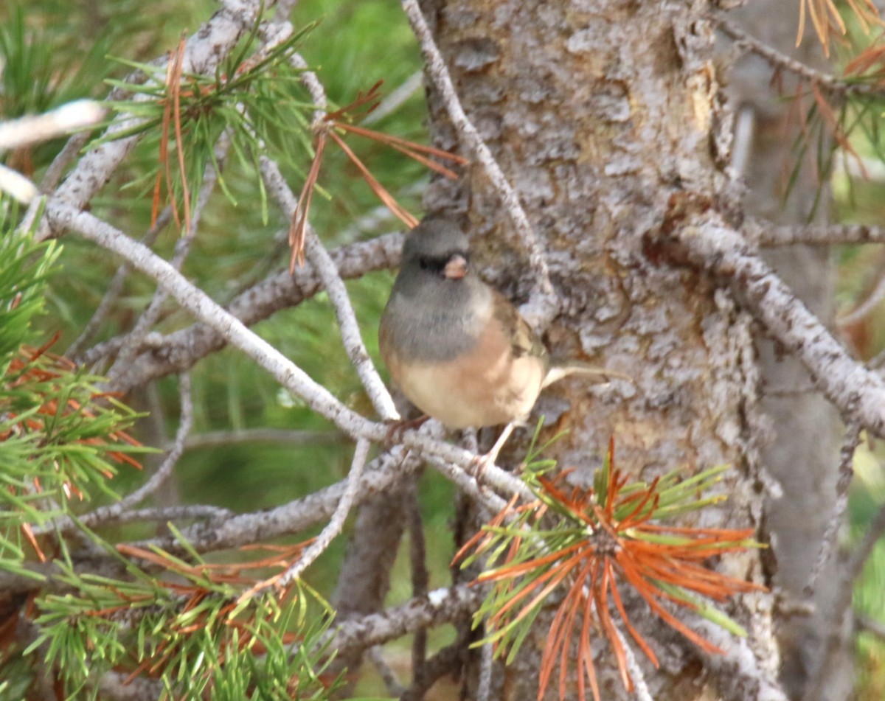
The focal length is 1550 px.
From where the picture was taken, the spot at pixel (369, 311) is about 984 mm away.
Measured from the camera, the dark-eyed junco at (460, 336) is 702 mm away.
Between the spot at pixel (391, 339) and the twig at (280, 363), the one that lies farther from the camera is the spot at pixel (391, 339).
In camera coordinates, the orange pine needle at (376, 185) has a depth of 642 mm.
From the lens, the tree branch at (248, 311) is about 735 mm away.
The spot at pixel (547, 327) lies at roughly 699 mm from the camera.
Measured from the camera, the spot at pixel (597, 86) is 699 mm away.
